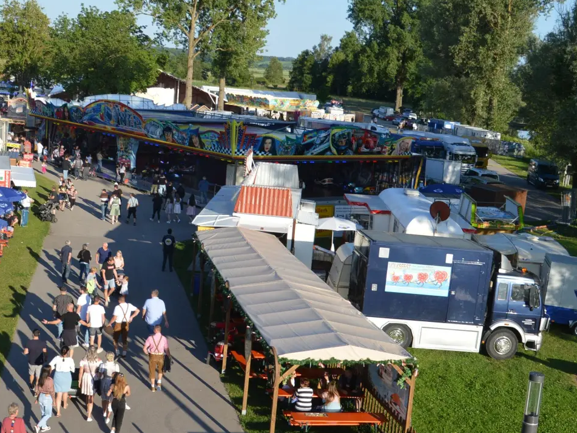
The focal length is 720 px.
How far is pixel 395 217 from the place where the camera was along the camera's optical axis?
74.1 feet

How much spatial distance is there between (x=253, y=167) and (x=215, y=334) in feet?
39.9

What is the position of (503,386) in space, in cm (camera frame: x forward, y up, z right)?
(1517, -346, 435)

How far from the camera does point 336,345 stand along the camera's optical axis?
10656 mm

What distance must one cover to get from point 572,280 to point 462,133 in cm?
3323

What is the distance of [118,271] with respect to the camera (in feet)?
59.6

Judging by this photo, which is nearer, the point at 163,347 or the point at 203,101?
the point at 163,347

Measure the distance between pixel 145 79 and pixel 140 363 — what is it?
45530 millimetres

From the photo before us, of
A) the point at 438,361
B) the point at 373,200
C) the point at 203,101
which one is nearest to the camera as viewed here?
the point at 438,361

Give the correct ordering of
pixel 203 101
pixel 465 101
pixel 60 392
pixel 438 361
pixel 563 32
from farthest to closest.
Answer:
pixel 203 101 → pixel 465 101 → pixel 563 32 → pixel 438 361 → pixel 60 392

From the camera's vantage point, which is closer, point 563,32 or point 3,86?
point 563,32

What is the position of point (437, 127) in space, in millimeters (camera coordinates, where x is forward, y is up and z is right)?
(53574, 6509, 10798)

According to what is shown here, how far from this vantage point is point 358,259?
1723 centimetres

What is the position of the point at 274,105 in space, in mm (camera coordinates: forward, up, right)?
(63963, 9879, -1274)

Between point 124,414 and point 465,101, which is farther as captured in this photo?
point 465,101

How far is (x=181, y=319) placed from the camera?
56.8 feet

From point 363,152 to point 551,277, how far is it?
15.4m

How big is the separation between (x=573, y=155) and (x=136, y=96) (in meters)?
27.9

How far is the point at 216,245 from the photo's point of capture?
16937mm

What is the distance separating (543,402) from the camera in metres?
14.6

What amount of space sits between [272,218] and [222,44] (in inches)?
1419

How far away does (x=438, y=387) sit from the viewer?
48.1 ft

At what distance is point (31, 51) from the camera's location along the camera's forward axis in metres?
64.1
